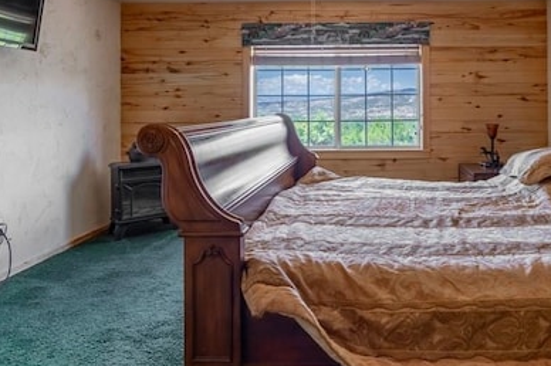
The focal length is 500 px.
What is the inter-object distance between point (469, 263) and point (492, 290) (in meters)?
0.12

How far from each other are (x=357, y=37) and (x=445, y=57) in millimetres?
878

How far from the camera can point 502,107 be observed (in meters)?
4.58

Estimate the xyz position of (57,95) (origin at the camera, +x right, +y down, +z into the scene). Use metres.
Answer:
(-1.75, -0.72, 4.26)

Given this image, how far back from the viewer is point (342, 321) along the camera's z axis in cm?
155

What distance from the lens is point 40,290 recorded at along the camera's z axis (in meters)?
3.49

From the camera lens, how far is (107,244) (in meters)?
4.52

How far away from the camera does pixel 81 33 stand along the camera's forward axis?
4.49 m

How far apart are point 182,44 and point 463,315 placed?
4.22 meters

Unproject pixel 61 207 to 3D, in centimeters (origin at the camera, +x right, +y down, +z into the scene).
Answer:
(-174, 19, 442)

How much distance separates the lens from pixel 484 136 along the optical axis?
466cm

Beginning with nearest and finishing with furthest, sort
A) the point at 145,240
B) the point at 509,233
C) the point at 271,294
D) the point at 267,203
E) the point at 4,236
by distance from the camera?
the point at 271,294, the point at 509,233, the point at 267,203, the point at 4,236, the point at 145,240

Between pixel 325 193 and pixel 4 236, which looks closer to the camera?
pixel 325 193

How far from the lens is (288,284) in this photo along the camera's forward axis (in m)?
1.56

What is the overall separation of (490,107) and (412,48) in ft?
3.12

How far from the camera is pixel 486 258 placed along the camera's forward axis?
1.61m

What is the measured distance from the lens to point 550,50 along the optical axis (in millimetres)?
4371

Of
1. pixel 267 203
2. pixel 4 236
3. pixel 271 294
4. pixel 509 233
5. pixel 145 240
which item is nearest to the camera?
pixel 271 294

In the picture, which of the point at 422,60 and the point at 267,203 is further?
the point at 422,60

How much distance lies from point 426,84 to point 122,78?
9.98ft

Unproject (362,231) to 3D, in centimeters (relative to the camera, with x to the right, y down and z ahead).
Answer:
(35, 19, 197)

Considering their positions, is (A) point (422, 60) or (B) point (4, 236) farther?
(A) point (422, 60)

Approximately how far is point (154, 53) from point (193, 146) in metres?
3.69
